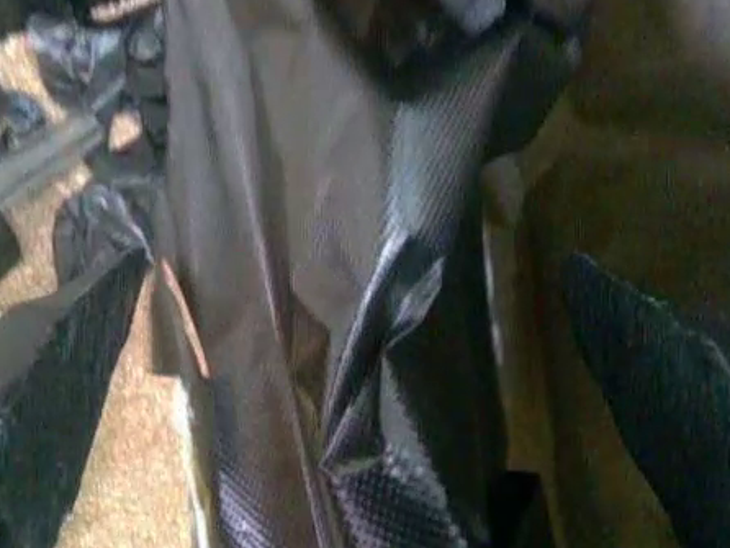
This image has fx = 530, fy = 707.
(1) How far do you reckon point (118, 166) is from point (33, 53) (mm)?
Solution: about 83 mm
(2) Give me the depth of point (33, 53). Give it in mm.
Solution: about 339 mm
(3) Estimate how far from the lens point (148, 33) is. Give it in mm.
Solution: about 371 mm
